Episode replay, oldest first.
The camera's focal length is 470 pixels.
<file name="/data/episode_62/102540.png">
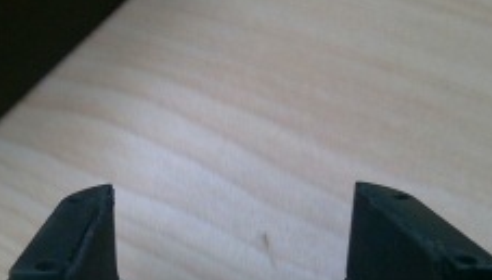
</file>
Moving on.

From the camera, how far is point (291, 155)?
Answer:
146 mm.
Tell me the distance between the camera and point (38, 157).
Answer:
146 mm.
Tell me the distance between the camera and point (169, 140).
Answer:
150 mm.
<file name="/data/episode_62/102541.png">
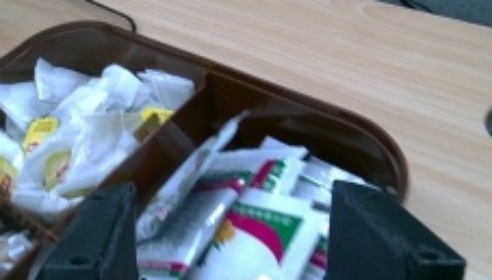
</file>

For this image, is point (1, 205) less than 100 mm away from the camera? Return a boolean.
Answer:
False
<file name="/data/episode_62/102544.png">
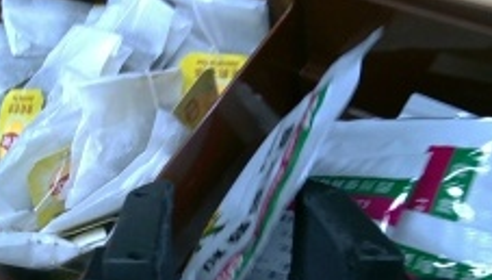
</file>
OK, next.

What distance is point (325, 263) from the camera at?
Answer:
80 mm.
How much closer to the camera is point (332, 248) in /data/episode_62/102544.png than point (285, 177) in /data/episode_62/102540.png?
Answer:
63 mm.
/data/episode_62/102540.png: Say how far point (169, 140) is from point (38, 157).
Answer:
43 mm.
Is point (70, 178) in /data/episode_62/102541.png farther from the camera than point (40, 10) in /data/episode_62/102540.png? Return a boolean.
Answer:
True
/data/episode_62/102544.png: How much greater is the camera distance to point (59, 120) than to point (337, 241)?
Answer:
67 mm.
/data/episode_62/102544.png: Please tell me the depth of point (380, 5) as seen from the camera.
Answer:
143 mm.
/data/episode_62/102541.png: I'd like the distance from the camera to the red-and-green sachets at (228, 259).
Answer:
207 mm.
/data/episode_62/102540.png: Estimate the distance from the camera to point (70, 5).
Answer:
164 mm.
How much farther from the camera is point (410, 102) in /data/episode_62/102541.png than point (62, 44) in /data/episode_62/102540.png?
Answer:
156 mm.
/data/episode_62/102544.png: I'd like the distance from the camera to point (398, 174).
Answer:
132 mm.
